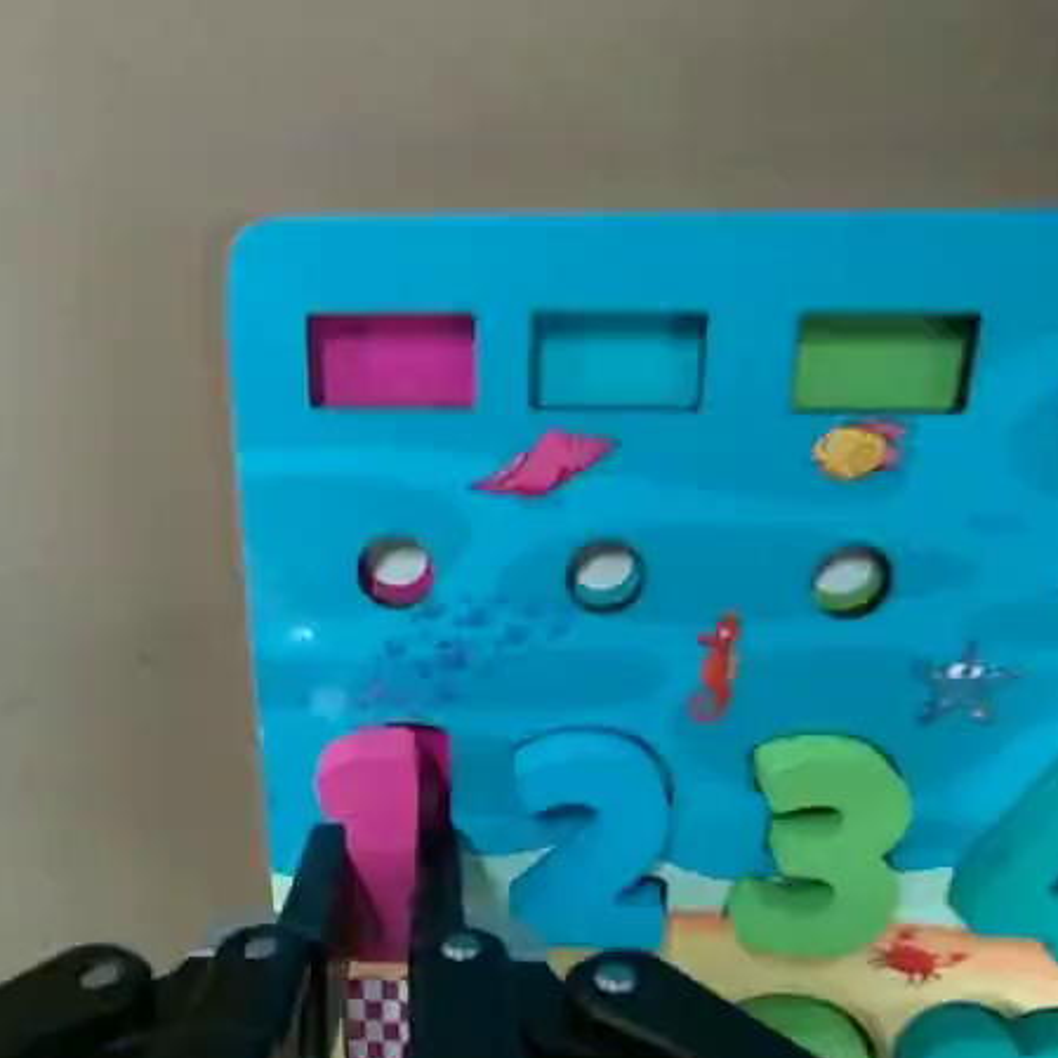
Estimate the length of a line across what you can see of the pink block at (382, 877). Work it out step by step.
True span ≈ 3.6 cm
Opposite edges: (382, 726), (382, 960)
Apparent span = 960 - 726 = 234 px
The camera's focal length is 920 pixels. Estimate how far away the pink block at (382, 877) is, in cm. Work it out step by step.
Distance from the camera = focal length * true span / apparent span = 920 * 3.6 / 234 = 14.2 cm
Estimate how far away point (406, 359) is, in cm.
13.5
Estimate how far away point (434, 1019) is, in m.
0.092
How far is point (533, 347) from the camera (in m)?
0.133
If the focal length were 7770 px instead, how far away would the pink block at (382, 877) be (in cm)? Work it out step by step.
Distance from the camera = focal length * true span / apparent span = 7770 * 3.6 / 234 = 119.5 cm
